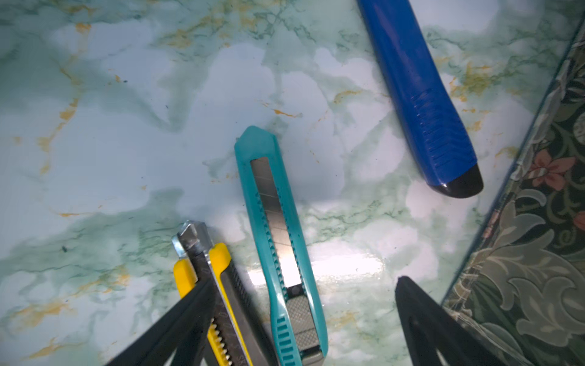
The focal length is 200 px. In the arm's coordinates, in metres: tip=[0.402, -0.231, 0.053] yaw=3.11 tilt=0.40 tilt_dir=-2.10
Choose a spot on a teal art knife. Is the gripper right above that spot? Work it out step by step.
Teal art knife: pixel (278, 241)
Spot straight below the gripper: (293, 258)
Error right in the image ≈ -0.009 m
Error up in the image ≈ 0.010 m
Image right, in the arm's axes = (cos(yaw), sin(yaw)) = (cos(3.11), sin(3.11)) = (-1.000, 0.032)
Image up, in the arm's axes = (-sin(yaw), cos(yaw)) = (-0.032, -1.000)
Move = error right × image right + error up × image up = -0.009 × (-1.000, 0.032) + 0.010 × (-0.032, -1.000) = (0.009, -0.010) m
New position = tip + move = (0.402, -0.231) + (0.009, -0.010) = (0.411, -0.241) m
Distance to move = √(0.009² + (-0.010)²) = 0.013 m
Lined up (within 0.02 m)? 0.013 < 0.02, so yes
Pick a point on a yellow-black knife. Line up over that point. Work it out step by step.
Yellow-black knife: pixel (221, 285)
Spot straight below the gripper: (293, 258)
Error right in the image ≈ -0.041 m
Error up in the image ≈ -0.010 m
Image right, in the arm's axes = (cos(yaw), sin(yaw)) = (cos(3.11), sin(3.11)) = (-1.000, 0.032)
Image up, in the arm's axes = (-sin(yaw), cos(yaw)) = (-0.032, -1.000)
Move = error right × image right + error up × image up = -0.041 × (-1.000, 0.032) + (-0.010) × (-0.032, -1.000) = (0.041, 0.009) m
New position = tip + move = (0.402, -0.231) + (0.041, 0.009) = (0.443, -0.222) m
Distance to move = √(0.041² + 0.009²) = 0.042 m
Lined up before the move (within 0.02 m)? 0.042 ≥ 0.02, so no
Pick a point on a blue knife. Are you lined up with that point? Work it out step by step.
Blue knife: pixel (421, 105)
Spot straight below the gripper: (293, 258)
Error right in the image ≈ 0.077 m
Error up in the image ≈ 0.082 m
Image right, in the arm's axes = (cos(yaw), sin(yaw)) = (cos(3.11), sin(3.11)) = (-1.000, 0.032)
Image up, in the arm's axes = (-sin(yaw), cos(yaw)) = (-0.032, -1.000)
Move = error right × image right + error up × image up = 0.077 × (-1.000, 0.032) + 0.082 × (-0.032, -1.000) = (-0.080, -0.080) m
New position = tip + move = (0.402, -0.231) + (-0.080, -0.080) = (0.322, -0.311) m
Distance to move = √((-0.080)² + (-0.080)²) = 0.113 m
Lined up (within 0.02 m)? 0.113 ≥ 0.02, so no
